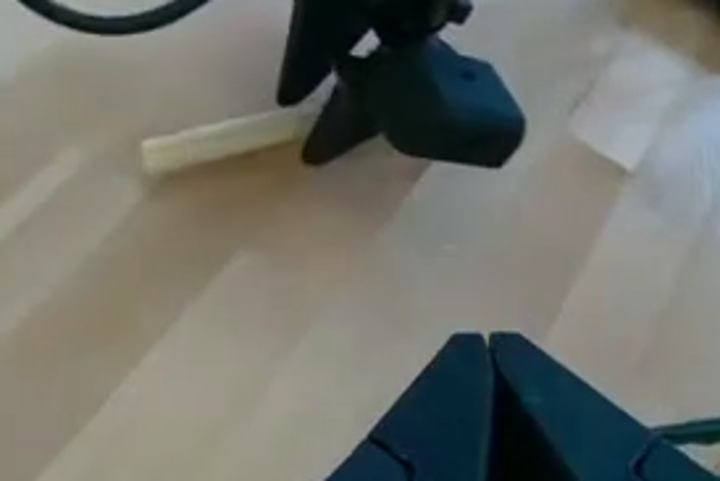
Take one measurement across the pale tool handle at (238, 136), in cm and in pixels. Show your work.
Actual size ≈ 8.6 cm
Endpoints: (144, 159), (312, 119)
Apparent size = √((312 − 144)² + (159 − 119)²) = 173 px
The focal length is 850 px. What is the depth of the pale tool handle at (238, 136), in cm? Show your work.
Depth = focal length × actual size ÷ apparent size = 850 × 8.6 ÷ 173 = 42.3 cm
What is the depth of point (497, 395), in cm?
8.7
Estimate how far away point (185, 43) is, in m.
0.451
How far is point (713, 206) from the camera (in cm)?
48.8
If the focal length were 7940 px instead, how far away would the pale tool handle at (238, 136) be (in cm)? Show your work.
Depth = focal length × actual size ÷ apparent size = 7940 × 8.6 ÷ 173 = 394.7 cm
